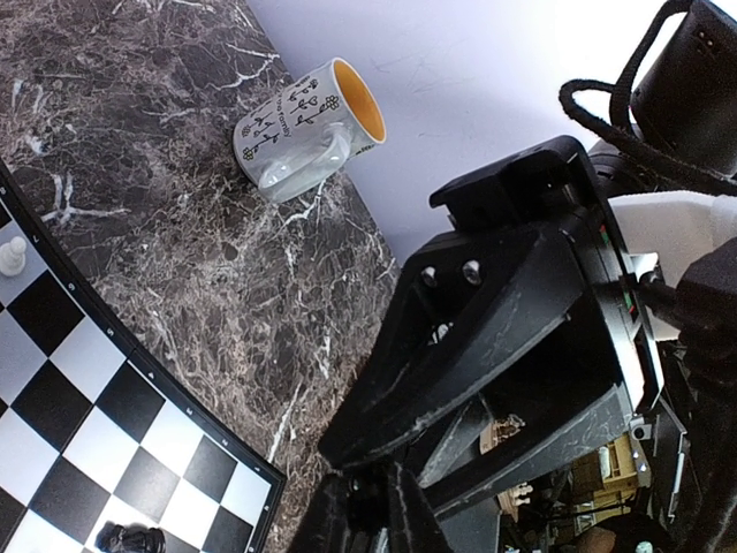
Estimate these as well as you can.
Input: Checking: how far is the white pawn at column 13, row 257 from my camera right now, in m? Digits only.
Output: 0.129
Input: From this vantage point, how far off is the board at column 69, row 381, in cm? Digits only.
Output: 15.0
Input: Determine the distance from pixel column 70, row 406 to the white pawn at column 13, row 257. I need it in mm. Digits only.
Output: 74
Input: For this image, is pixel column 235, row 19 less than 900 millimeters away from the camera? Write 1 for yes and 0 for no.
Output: 1
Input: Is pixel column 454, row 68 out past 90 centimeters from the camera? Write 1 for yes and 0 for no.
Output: 0
